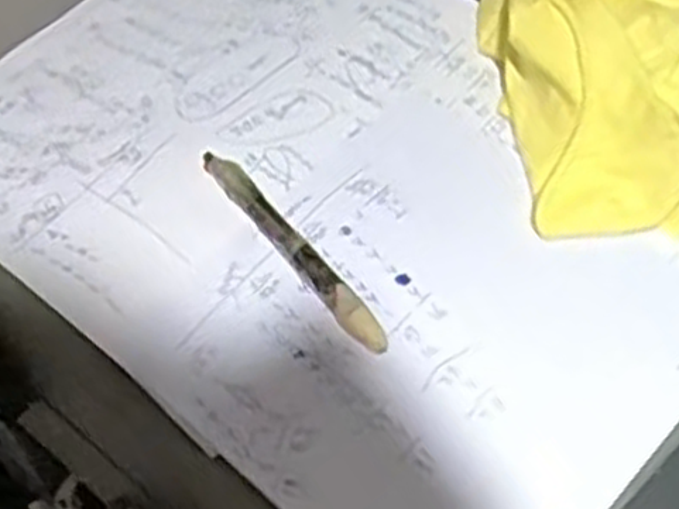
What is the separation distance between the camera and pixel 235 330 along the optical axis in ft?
1.547

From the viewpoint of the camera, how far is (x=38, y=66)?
0.587 metres

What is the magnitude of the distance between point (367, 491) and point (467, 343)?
86 mm

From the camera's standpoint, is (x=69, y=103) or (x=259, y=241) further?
(x=69, y=103)

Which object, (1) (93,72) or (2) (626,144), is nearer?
(2) (626,144)

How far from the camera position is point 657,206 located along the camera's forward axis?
508 millimetres

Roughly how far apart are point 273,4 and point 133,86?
9.9 centimetres

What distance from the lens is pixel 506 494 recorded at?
17.30 inches

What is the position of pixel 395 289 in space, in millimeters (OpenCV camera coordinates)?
(26, 17, 488)

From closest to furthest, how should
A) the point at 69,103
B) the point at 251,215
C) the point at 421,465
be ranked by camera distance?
the point at 421,465 < the point at 251,215 < the point at 69,103

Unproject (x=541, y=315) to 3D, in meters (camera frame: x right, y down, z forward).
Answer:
(0.094, 0.028, 0.485)

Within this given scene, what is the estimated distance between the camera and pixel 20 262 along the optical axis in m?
0.497

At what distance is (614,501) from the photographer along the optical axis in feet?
1.464

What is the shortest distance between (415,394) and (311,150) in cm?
15.0

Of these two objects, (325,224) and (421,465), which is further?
(325,224)

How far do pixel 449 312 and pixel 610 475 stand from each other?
3.98 inches

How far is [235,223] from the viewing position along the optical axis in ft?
1.658

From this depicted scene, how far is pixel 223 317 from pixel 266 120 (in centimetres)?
12.5

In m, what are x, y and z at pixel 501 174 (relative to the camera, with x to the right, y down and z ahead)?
(0.082, -0.040, 0.525)

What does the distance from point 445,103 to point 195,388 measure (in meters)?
0.211

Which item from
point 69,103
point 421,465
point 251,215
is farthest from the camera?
point 69,103

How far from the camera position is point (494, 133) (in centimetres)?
54.2

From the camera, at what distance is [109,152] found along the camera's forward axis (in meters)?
0.535
